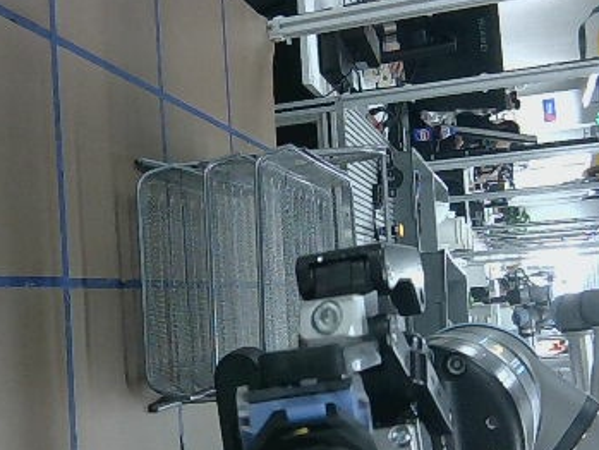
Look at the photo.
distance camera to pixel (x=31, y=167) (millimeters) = 720
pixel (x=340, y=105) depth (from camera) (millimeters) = 2081
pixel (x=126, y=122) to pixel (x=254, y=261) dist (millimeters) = 215
